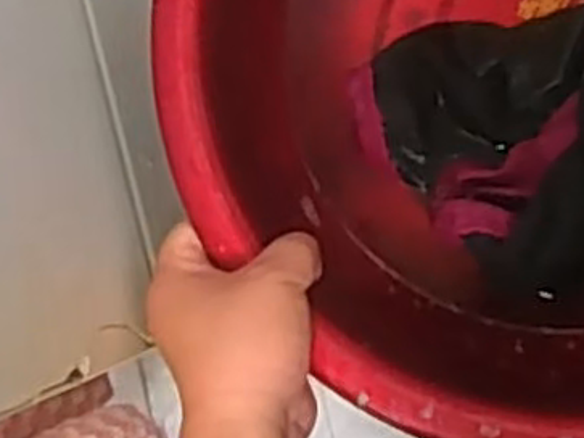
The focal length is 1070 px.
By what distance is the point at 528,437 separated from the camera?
1.410ft

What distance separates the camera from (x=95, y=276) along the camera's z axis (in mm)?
458

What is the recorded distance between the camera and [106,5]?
53.0 centimetres

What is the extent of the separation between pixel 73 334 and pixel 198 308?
1.87 inches

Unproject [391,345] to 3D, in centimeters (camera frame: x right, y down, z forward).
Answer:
(4.8, 6.0, 51.4)

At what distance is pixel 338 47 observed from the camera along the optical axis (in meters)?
0.557

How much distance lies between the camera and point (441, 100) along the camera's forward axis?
1.748 ft

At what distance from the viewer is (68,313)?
428 millimetres

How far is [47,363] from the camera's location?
1.312 feet

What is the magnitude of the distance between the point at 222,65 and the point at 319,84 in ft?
0.246

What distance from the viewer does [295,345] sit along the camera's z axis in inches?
17.11

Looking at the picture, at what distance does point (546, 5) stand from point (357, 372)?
0.223 m

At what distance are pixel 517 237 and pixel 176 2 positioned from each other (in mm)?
185

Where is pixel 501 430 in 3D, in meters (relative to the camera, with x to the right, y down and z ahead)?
(0.085, 0.086, 0.432)

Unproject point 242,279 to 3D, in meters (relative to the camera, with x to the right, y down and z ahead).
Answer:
(-0.019, 0.024, 0.436)

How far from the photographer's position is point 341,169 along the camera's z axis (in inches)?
22.08

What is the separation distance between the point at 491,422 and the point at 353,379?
60 millimetres
